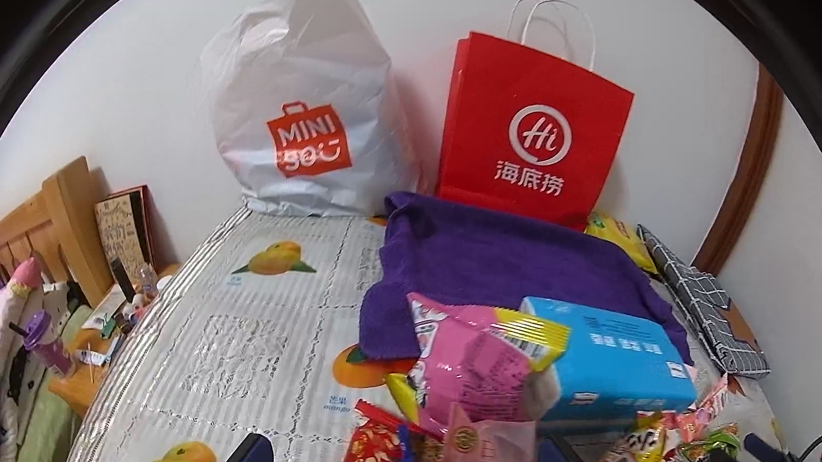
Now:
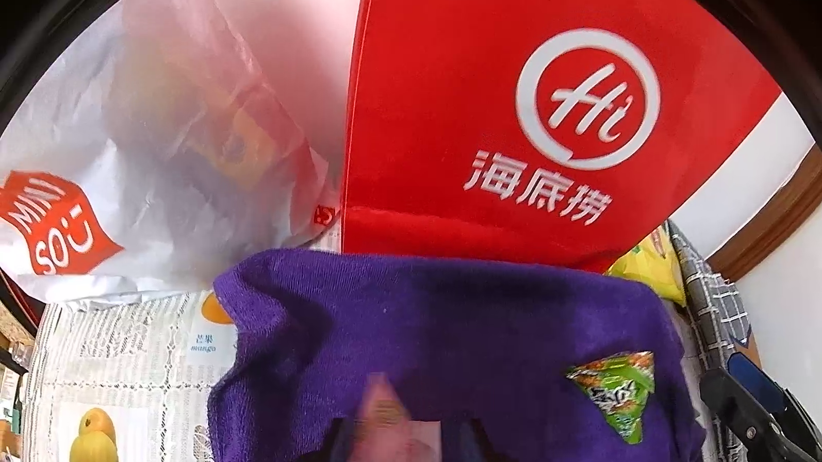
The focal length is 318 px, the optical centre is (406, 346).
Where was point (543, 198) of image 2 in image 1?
[530, 182]
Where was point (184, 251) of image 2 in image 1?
[375, 179]
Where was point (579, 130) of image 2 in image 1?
[537, 147]
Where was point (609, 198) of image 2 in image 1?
[562, 180]
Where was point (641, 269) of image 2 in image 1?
[608, 237]
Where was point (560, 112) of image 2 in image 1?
[528, 140]
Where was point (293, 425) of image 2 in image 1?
[420, 247]
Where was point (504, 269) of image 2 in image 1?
[517, 217]
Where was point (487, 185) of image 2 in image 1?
[504, 177]
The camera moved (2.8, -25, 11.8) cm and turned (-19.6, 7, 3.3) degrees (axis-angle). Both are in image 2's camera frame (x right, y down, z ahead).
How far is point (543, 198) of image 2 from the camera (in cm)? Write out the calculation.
In image 1: (530, 182)
Lens distortion: too large to triangulate
Estimated depth ≈ 16.2 cm
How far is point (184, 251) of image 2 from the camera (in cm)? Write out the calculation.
In image 1: (375, 179)
Lens distortion: too large to triangulate
Estimated depth ≈ 13.1 cm
